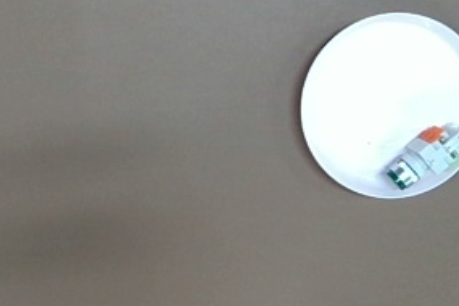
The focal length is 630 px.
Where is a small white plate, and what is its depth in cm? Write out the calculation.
Location: (395, 74)
Edges: (394, 13), (394, 197)
Span in the image = 197 - 13 = 184 px
Actual span ~ 18.4 cm
Depth = focal length * actual span / span in the image = 630 * 18.4 / 184 = 63.0 cm
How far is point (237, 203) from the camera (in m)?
0.648
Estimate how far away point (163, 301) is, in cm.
66.4
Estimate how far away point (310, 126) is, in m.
0.626
